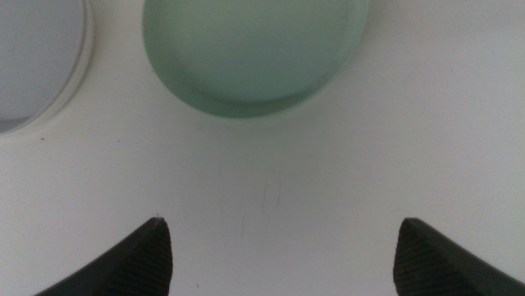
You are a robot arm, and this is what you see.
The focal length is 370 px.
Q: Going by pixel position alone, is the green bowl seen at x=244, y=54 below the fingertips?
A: No.
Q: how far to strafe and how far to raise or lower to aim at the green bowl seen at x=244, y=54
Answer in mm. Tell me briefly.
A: Correction is 21 millimeters to the left and 40 millimeters up.
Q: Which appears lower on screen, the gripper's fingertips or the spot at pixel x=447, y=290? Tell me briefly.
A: In the image, the spot at pixel x=447, y=290 appears lower than the gripper's fingertips.
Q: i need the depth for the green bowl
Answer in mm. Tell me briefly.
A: That's 303 millimeters.
